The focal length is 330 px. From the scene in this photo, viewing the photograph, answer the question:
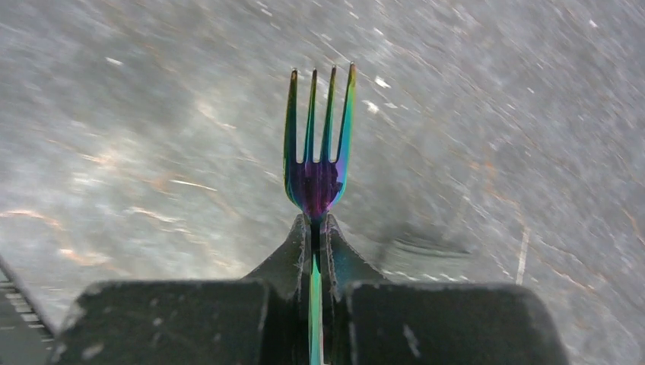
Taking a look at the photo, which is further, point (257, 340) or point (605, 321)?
point (605, 321)

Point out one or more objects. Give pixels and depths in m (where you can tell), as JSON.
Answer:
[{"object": "iridescent fork", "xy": [316, 163]}, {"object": "slate floor", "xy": [114, 114], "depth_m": 0.268}]

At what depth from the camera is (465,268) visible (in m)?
0.32

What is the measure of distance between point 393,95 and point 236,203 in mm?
172

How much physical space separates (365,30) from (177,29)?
0.16 meters

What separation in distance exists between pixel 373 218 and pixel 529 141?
179 mm

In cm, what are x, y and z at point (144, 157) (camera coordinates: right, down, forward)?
(-14.8, -2.2, 27.4)

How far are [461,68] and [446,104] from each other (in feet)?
0.12

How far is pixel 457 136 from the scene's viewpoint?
1.034 feet

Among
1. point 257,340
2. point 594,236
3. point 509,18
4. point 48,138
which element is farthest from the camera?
point 594,236

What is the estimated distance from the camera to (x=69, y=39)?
260 mm

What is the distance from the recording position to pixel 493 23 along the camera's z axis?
315 millimetres

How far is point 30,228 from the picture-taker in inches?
10.36

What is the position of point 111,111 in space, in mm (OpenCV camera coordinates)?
(-172, -59, 268)

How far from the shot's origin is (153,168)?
27.5cm

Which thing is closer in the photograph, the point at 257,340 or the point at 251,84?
the point at 257,340

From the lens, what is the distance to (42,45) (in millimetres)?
258

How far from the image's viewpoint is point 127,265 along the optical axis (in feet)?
0.91
